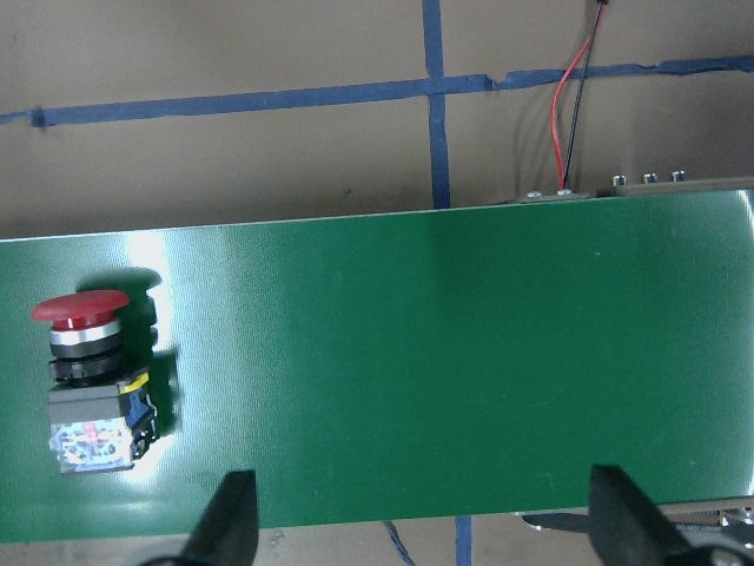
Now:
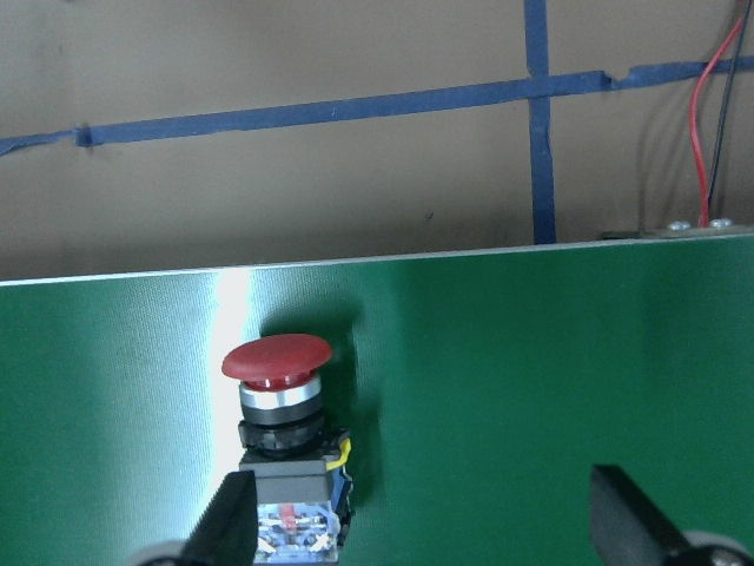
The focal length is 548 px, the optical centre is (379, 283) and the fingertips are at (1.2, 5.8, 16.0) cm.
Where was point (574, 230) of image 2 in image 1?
[464, 203]
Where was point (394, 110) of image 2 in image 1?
[317, 101]
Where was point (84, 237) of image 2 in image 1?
[29, 206]
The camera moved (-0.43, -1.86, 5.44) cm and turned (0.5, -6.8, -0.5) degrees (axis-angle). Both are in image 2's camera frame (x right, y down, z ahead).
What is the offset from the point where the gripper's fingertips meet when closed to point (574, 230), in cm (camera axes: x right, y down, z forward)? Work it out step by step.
Match in image 1: (464, 203)
Lens distortion: small
Without the rotation = (464, 203) rotated by (-0.5, 6.8, 0.5) degrees = (533, 207)
Disparity in x = 533 - 574 = -41 px
Pixels from centre = 533 - 379 = 154 px
Depth = (focal length · move right - pixels from centre · move ahead) / disparity = (548 · (-0.43) - 154 · 5.44) / (-41) = (-235.64 - 837.76) / (-41) = -1073.4 / (-41) = 26.2 cm
Right of the camera = (x - centre x) · depth / focal length = (574 - 379) · 26.2 / 548 = 9.3 cm
Down from the camera = (y - centre y) · depth / focal length = (230 - 283) · 26.2 / 548 = -2.5 cm
From the fingertips = (right, down, depth) - fingertips = (9.3, -2.5, 26.2) - (1.2, 5.8, 16.0) = (8.1, -8.3, 10.2) cm
Between the fingers? no
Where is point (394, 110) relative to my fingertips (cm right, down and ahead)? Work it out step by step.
Match in image 1: (317, 101)
Lens distortion: small
Without the rotation = (317, 101) rotated by (-0.5, 6.8, 0.5) degrees = (384, 107)
Disparity in x = 384 - 394 = -10 px
Pixels from centre = 384 - 379 = 5 px
Depth = (focal length · move right - pixels from centre · move ahead) / disparity = (548 · (-0.43) - 5 · 5.44) / (-10) = (-235.64 - 27.2) / (-10) = -262.84 / (-10) = 26.3 cm
Right of the camera = (x - centre x) · depth / focal length = (394 - 379) · 26.3 / 548 = 0.7 cm
Down from the camera = (y - centre y) · depth / focal length = (110 - 283) · 26.3 / 548 = -8.3 cm
From the fingertips = (right, down, depth) - fingertips = (0.7, -8.3, 26.3) - (1.2, 5.8, 16.0) = (-0.5, -14.1, 10.3) cm
Between the fingers? no
